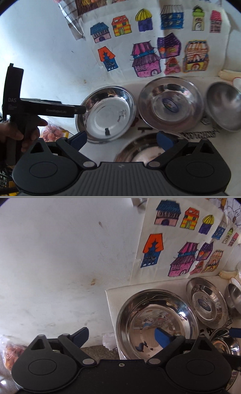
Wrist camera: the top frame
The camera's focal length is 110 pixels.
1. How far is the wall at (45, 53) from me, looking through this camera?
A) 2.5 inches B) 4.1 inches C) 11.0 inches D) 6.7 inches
C)
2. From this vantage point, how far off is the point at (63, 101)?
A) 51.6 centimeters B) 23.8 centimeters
A)
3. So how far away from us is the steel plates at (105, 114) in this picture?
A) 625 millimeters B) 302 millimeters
B)
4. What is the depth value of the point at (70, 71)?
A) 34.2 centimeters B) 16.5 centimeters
A)
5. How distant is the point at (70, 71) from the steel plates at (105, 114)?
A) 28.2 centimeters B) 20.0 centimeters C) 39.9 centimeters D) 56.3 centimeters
B)
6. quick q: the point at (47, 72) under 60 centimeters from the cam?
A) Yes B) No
A)
